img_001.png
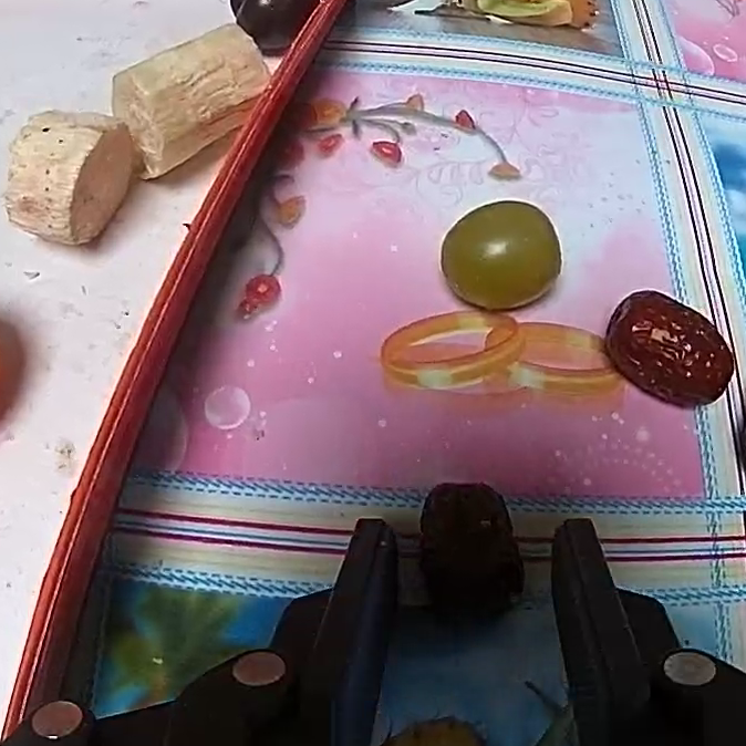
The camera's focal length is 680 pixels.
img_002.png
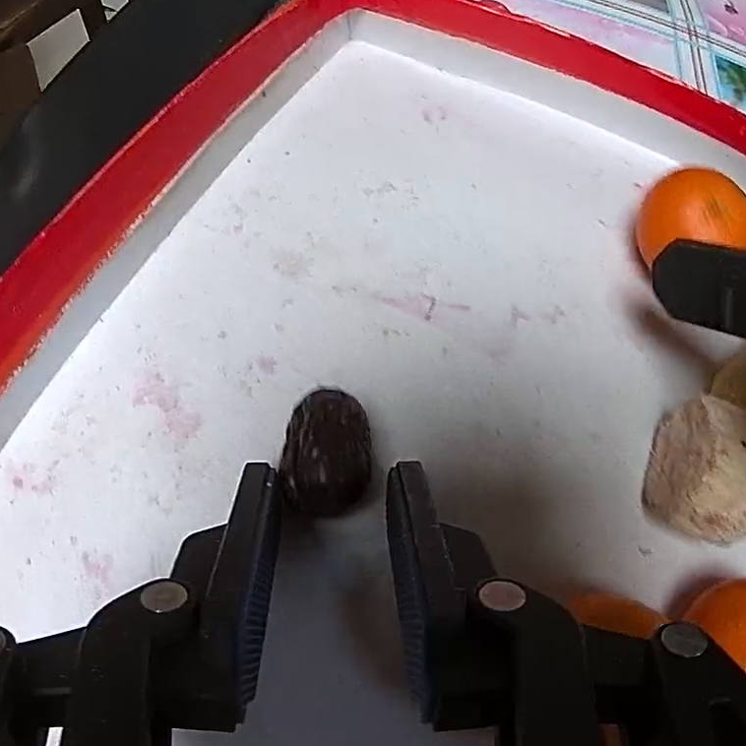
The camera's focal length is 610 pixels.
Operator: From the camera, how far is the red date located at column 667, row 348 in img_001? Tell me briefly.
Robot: Roughly 0.141 m from the viewpoint.
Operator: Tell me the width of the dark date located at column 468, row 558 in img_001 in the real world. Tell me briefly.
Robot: Probably around 0.018 m.
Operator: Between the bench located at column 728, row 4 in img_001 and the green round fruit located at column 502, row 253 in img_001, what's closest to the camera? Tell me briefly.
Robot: The green round fruit sits closer.
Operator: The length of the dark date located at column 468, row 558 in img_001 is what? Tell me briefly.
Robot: Looks like 0.027 m.
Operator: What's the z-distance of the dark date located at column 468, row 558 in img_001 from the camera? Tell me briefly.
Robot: It's 0.117 m away.
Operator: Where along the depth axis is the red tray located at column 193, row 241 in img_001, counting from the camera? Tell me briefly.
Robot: The red tray located at column 193, row 241 in img_001 sits about 0.119 m away.
